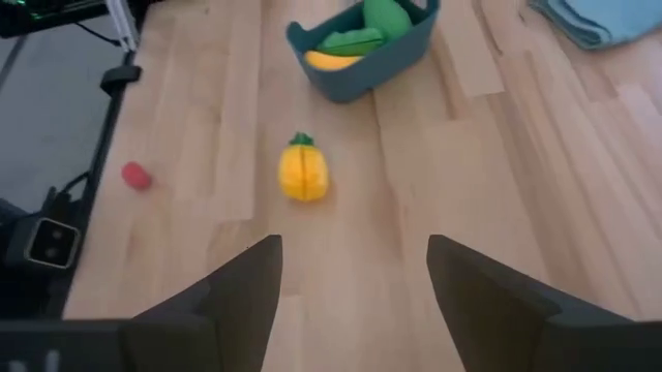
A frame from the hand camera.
Tell me the distance between the camera and the tupperware seen at column 357, row 47. Answer in a sentence.
From the lens, the tupperware seen at column 357, row 47 is about 0.362 metres away.
Tell me the distance between the camera and the point at column 520, row 73. Answer in a sentence.
From the lens, the point at column 520, row 73 is about 0.355 metres away.
Tell me the distance between the camera and the point at column 240, row 85. Answer in a sentence.
From the lens, the point at column 240, row 85 is about 0.427 metres away.
Tell me the distance between the camera and the point at column 262, row 70. Answer in a sentence.
From the lens, the point at column 262, row 70 is about 0.432 metres away.
